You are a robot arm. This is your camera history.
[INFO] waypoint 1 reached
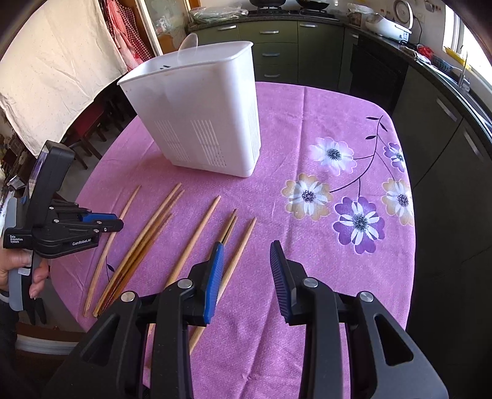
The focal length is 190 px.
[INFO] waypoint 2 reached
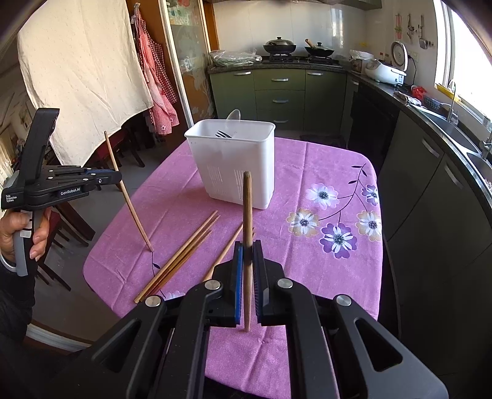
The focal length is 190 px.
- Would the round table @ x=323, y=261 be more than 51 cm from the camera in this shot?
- no
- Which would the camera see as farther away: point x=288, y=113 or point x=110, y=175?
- point x=288, y=113
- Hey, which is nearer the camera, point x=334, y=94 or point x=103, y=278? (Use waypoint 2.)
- point x=103, y=278
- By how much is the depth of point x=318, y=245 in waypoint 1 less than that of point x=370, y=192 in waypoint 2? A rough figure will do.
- 17 cm
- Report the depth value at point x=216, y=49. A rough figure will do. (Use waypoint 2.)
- 156 cm
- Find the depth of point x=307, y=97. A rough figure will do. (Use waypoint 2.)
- 150 cm
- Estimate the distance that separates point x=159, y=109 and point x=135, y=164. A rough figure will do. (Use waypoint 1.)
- 17 cm
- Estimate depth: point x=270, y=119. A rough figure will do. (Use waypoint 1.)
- 30 cm
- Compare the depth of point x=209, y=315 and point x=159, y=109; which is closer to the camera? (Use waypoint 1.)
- point x=209, y=315
